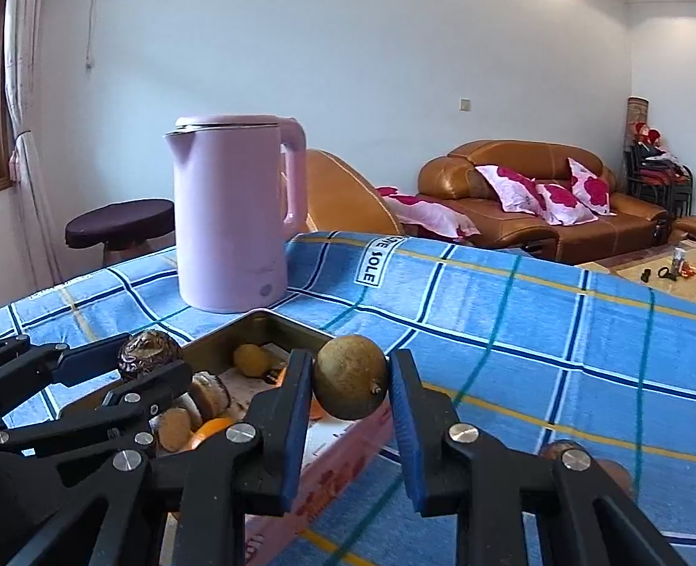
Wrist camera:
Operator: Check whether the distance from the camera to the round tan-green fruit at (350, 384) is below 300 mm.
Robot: Yes
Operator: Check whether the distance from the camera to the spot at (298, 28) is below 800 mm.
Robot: No
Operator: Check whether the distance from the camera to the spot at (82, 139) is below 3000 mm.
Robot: Yes
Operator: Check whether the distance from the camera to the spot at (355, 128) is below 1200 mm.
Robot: No
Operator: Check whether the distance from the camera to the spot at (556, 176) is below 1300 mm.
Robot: No
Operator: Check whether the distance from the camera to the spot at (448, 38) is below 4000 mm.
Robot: Yes
